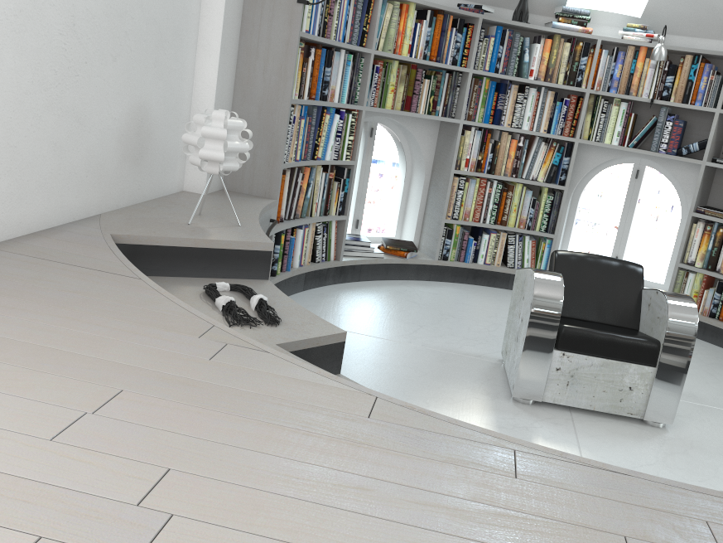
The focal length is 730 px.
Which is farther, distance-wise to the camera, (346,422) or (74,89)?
(74,89)

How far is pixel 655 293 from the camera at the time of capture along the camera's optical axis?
3.81 metres

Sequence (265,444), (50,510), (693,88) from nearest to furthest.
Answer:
(50,510)
(265,444)
(693,88)

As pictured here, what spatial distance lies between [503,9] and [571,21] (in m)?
0.55

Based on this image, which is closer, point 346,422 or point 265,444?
point 265,444

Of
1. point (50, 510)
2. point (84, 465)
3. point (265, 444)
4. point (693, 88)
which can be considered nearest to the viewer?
point (50, 510)

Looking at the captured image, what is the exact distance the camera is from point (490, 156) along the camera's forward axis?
5.71 m

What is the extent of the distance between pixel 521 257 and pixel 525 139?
946 mm

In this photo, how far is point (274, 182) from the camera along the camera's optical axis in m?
4.33

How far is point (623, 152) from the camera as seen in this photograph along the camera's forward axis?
232 inches

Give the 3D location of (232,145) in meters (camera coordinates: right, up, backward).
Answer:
(-0.57, 0.56, -3.27)

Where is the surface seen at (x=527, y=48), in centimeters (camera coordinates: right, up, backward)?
(126, 169, -552)

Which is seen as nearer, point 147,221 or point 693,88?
point 147,221

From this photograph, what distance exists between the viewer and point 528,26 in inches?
215

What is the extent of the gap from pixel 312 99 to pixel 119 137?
5.18 feet

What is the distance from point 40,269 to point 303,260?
2.66m

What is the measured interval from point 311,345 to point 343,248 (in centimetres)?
263

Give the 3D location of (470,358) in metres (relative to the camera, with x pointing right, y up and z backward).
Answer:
(0.64, -0.51, -4.26)

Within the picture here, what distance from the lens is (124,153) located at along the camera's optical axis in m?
3.41

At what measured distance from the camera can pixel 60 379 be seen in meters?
1.68

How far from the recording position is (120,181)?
3.42 meters

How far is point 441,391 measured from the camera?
3724 millimetres

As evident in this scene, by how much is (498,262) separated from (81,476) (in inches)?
194
